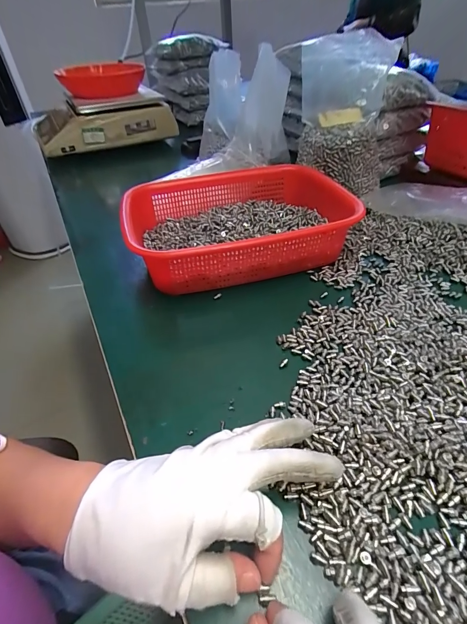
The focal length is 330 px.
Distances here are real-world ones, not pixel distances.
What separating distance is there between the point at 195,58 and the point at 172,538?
53.86 inches

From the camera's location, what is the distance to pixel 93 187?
2.891 ft

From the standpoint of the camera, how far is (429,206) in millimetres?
460

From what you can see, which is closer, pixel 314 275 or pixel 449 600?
pixel 449 600

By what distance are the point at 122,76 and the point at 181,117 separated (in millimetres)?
306

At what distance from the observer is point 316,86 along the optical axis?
54.3 cm

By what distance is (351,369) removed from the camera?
30.2 cm

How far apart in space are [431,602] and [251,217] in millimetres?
442

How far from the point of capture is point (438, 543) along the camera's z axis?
20.1 cm

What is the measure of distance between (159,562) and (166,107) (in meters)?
1.026

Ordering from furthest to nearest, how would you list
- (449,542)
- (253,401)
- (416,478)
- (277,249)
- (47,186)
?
1. (47,186)
2. (277,249)
3. (253,401)
4. (416,478)
5. (449,542)

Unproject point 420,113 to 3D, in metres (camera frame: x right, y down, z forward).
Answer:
(0.341, -0.360, 0.599)

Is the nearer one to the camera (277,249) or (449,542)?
(449,542)

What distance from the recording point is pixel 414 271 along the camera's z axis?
1.346 ft

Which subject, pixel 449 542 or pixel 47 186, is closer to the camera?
pixel 449 542

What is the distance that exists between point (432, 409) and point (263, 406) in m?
0.135

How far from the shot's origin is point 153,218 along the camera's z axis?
506mm

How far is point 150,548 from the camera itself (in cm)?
16.9

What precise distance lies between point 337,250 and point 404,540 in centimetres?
30.7

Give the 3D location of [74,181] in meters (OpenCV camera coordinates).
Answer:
(-0.419, -0.343, 0.866)

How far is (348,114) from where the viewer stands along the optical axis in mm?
510

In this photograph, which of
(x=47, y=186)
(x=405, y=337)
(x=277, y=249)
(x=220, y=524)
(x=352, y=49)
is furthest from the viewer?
(x=47, y=186)

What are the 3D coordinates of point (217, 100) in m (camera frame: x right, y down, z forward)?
(-0.033, -0.433, 0.675)
